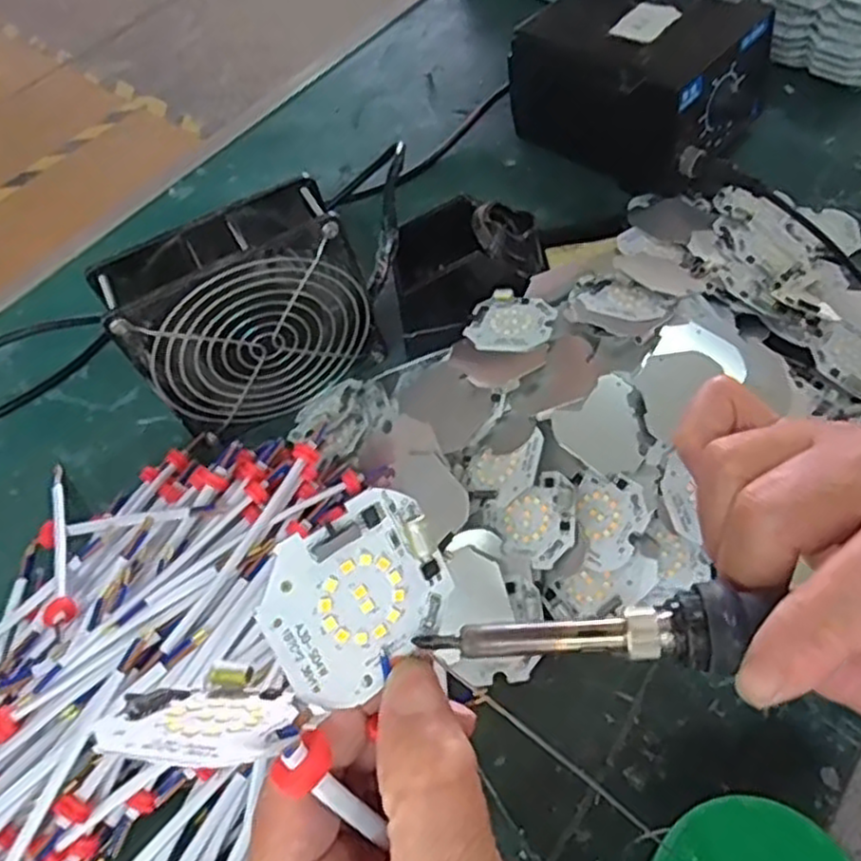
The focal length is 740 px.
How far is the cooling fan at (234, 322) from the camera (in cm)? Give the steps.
Edge pixels: (130, 362), (359, 264)
Real size ≈ 13.5 cm
Size in the image = √((359 - 130)² + (362 - 264)²) = 249 px
Depth = focal length × real size / size in the image = 740 × 13.5 / 249 = 40.1 cm
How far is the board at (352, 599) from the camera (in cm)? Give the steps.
Edge pixels: (273, 654), (440, 553)
Real size ≈ 4.9 cm
Size in the image = √((440 - 273)² + (654 - 553)²) = 195 px
Depth = focal length × real size / size in the image = 740 × 4.9 / 195 = 18.6 cm
